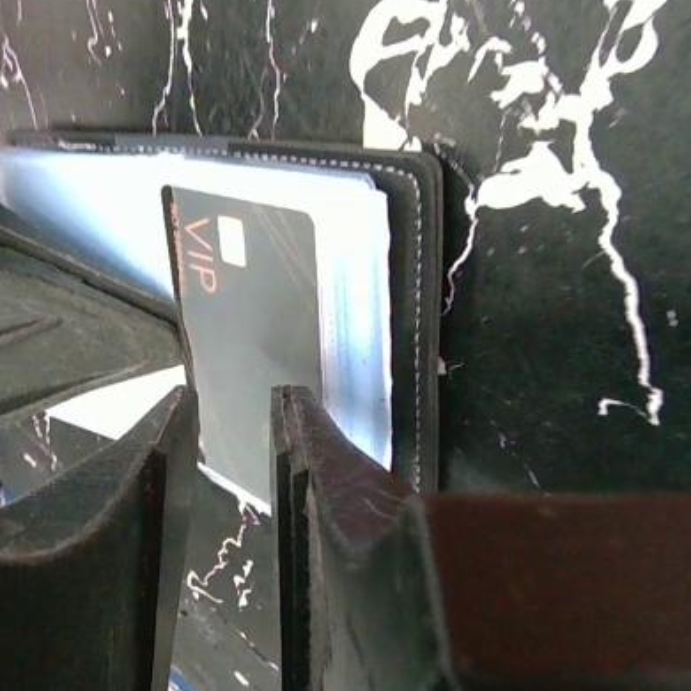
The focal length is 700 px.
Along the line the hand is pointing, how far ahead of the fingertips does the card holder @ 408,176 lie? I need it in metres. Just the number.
0.021
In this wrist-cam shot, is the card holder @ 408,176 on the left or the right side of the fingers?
right
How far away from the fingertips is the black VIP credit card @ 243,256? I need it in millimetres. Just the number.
35
